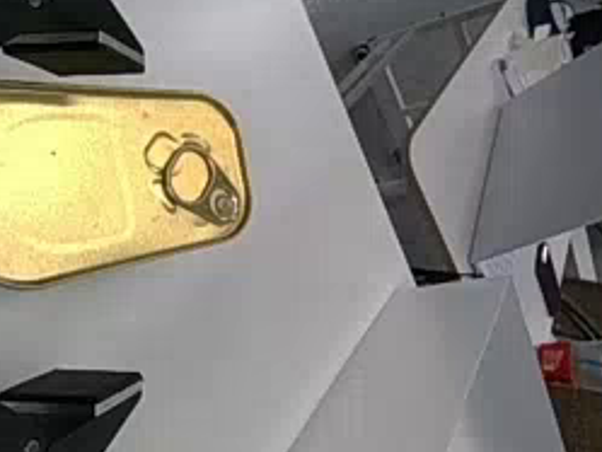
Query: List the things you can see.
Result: I can see a gold tin with a pull ring, black gripper fingers, a pale tabletop, grey panels and some background clutter including a red item.
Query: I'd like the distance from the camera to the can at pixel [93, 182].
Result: 16.8 cm
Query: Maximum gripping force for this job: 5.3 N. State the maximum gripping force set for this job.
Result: The maximum gripping force is 5.3 N.
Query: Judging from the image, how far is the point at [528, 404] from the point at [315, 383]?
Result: 18.9 cm
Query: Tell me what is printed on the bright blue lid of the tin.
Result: The tin's lid is gold, not blue.
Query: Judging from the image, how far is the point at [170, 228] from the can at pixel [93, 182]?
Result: 3.0 cm
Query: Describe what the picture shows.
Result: A gripper's two black fingers are positioned on either side of a flat gold tin on a pale tabletop, with other desks and clutter in the background.
